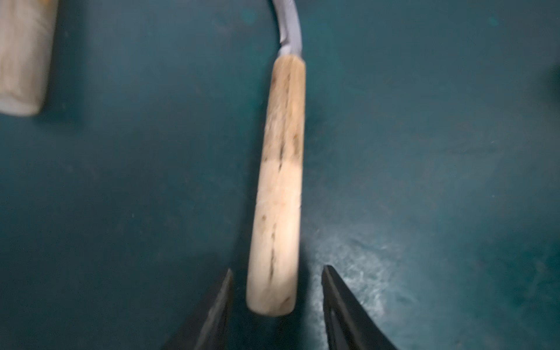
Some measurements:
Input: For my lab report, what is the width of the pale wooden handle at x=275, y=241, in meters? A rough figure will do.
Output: Around 0.02 meters.
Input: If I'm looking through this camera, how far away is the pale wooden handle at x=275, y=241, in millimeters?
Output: Around 87 millimeters.
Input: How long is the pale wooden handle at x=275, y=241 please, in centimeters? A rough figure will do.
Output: Around 12 centimeters.
